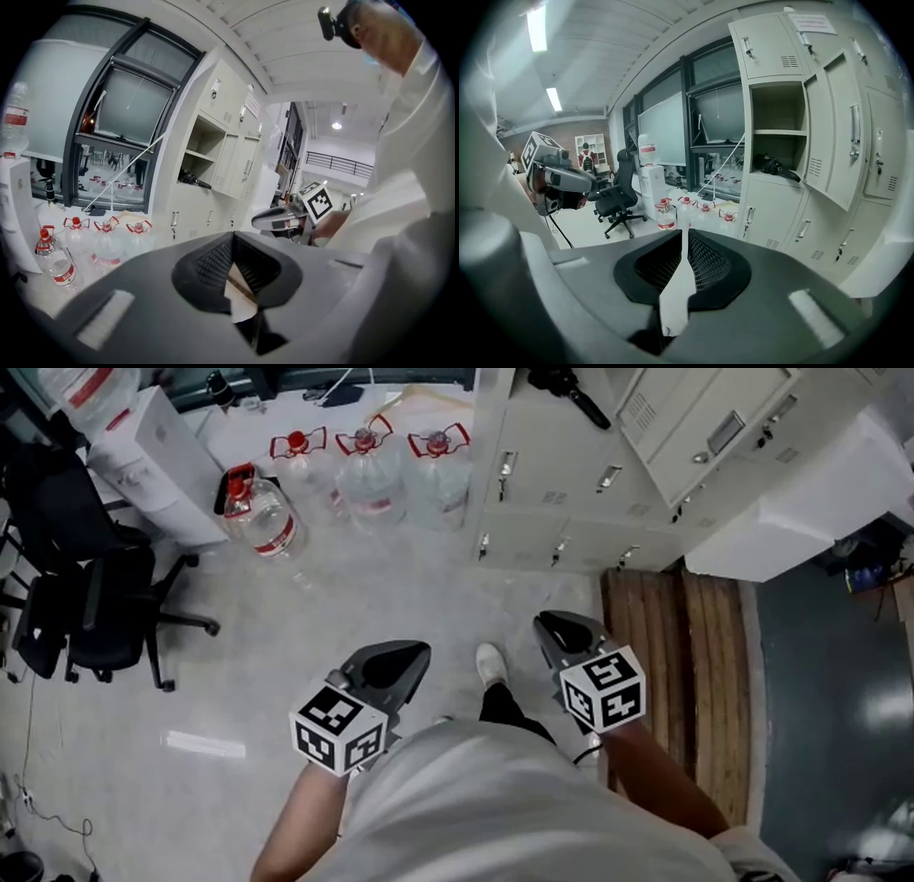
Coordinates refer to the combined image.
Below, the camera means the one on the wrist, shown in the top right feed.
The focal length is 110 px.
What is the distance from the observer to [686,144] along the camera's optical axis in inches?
59.55

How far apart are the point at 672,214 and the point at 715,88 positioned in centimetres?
167.9

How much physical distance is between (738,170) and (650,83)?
2.554m

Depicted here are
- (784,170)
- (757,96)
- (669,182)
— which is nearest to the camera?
(784,170)

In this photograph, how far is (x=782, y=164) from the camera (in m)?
0.628

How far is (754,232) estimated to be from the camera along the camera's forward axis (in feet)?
1.665

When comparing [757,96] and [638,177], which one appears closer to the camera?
[757,96]

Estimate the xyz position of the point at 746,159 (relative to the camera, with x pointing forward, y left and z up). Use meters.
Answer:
(0.466, -0.284, 0.094)

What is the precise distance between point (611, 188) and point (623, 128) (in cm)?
270.2

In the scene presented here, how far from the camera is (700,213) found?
3.440 feet

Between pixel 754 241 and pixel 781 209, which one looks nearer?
pixel 781 209

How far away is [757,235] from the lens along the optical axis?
501 mm

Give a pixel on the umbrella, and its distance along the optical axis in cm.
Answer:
(775, 167), 41.1 cm

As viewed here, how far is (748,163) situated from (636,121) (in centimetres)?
290.1

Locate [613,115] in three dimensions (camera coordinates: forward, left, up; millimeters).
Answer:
(2829, 2410, 2110)

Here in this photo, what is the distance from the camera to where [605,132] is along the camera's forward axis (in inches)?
129.04

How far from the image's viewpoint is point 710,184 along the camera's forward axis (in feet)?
5.571

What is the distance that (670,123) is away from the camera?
175.3 centimetres
